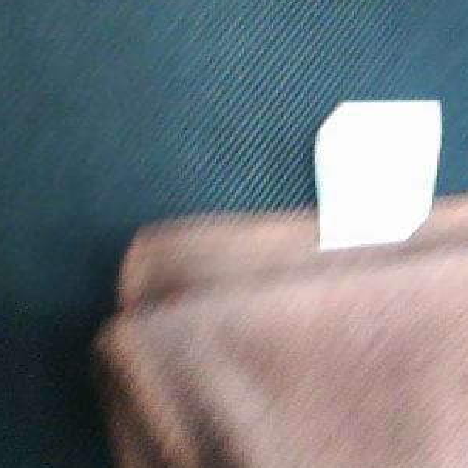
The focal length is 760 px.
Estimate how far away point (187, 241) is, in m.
0.179
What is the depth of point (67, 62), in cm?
17.7
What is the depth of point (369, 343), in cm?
19.2
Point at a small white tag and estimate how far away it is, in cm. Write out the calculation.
Location: (376, 145)
Edges: (378, 102), (378, 243)
Size in pixels = 243 − 102 = 141 px
Actual size ≈ 3.9 cm
Distance from the camera = focal length × actual size / size in pixels = 760 × 3.9 / 141 = 21.0 cm
